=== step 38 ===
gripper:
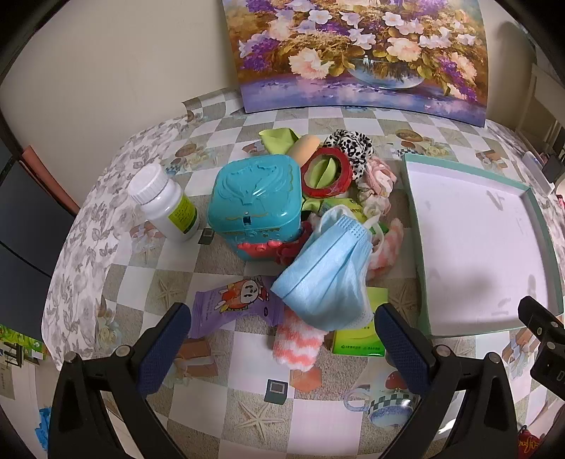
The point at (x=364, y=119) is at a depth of 13.5 inches.
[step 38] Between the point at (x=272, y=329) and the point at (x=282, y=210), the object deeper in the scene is the point at (x=272, y=329).
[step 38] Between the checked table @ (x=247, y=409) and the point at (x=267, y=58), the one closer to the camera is the checked table @ (x=247, y=409).
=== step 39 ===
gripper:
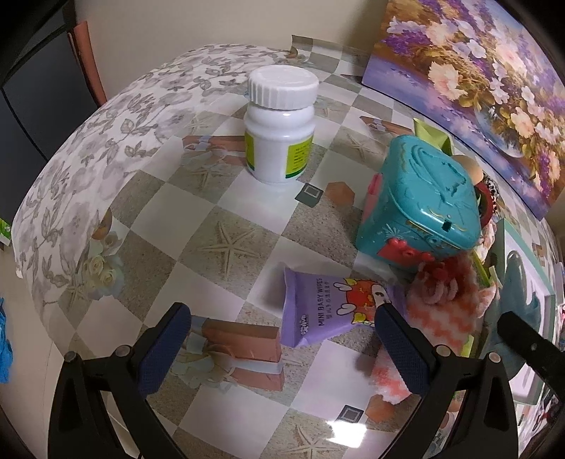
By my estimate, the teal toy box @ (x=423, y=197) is 4.1 inches from the camera.
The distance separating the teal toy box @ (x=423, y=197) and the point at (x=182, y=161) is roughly 9.0 inches.
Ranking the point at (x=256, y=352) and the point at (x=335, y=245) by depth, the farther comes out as the point at (x=335, y=245).
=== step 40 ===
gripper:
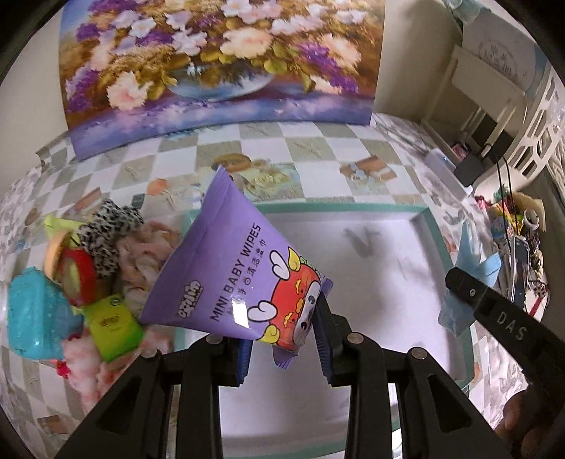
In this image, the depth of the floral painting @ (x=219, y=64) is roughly 9.4 inches.
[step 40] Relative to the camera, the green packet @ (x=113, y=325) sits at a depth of 5.3 inches.
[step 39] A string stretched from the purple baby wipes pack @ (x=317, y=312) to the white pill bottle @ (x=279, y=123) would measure 5.1 inches.
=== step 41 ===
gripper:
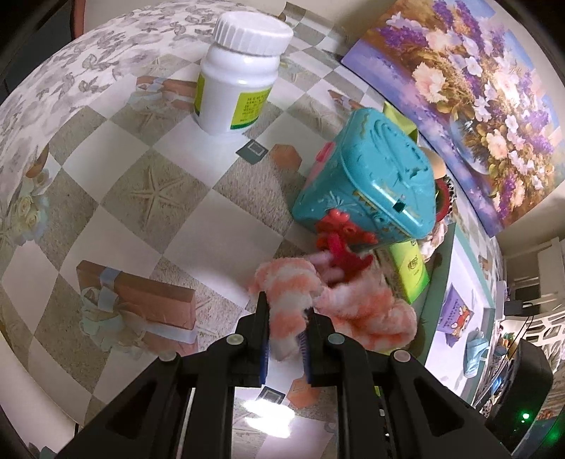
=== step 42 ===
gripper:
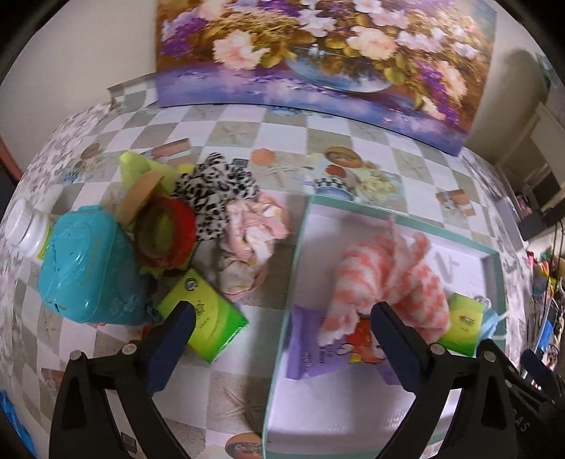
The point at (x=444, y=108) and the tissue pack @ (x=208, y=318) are 18.4 inches apart.
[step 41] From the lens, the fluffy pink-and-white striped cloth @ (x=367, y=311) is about 5.0 inches away.
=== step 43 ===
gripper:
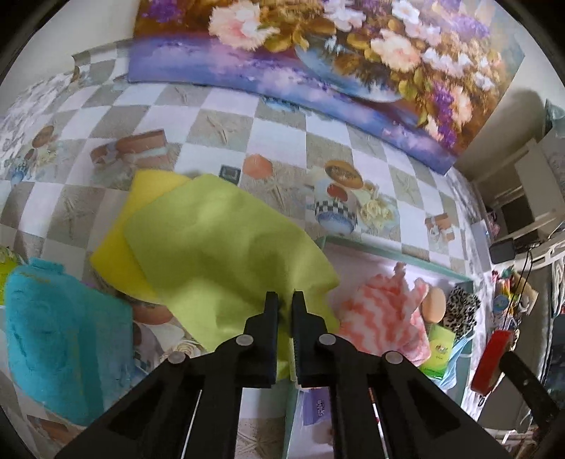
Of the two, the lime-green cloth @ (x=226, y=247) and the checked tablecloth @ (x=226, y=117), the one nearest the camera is the lime-green cloth.
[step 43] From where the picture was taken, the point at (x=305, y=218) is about 8.2 inches away.
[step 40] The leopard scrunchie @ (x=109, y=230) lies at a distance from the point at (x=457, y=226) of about 18.2 inches.
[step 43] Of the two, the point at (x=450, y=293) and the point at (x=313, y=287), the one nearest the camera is the point at (x=313, y=287).
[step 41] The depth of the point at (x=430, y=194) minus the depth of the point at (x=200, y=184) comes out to -1.3 inches.
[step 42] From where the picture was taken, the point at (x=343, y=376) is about 6.2 inches away.
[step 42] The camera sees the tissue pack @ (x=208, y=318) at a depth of 5.9 inches.
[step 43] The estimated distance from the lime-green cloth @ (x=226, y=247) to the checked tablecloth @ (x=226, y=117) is 6.6 inches.
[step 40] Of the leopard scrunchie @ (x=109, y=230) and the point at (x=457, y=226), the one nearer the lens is the leopard scrunchie @ (x=109, y=230).
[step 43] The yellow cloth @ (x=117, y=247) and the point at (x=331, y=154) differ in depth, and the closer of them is the yellow cloth @ (x=117, y=247).
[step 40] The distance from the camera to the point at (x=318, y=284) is 4.1 inches.
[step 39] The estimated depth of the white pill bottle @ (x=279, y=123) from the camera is 5.4 inches.
